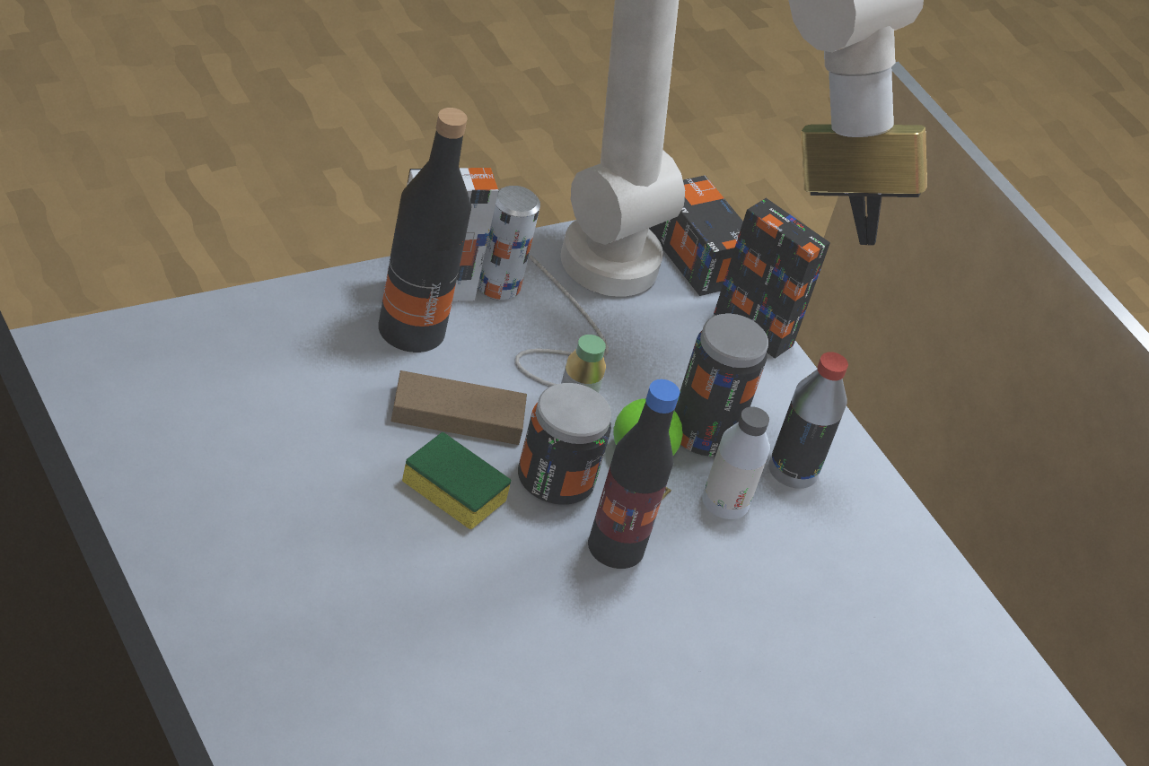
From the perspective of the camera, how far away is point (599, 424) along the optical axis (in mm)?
2244

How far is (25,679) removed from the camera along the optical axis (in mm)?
1714

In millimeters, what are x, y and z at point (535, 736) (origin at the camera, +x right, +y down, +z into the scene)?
(-37, 337, 2079)

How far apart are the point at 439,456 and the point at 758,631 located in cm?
37.5

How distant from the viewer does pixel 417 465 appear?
7.406 ft

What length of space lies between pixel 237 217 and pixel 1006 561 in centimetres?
153.6

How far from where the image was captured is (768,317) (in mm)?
2511

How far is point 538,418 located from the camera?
2248mm

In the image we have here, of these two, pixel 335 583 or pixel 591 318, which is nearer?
pixel 335 583

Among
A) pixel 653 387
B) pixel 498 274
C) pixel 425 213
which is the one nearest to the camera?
pixel 653 387

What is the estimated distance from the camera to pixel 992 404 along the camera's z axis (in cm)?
269.1

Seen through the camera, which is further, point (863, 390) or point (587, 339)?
point (863, 390)

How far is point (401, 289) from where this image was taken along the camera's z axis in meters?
2.369

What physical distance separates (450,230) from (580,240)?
0.950ft

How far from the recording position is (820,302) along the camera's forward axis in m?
2.972

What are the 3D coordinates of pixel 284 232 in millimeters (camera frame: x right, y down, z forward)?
(-487, -252, 3667)

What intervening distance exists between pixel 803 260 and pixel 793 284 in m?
0.039
